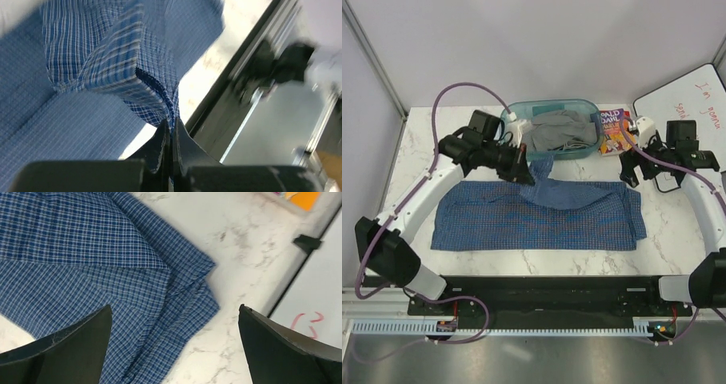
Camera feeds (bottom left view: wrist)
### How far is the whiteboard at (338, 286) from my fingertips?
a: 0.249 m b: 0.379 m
a

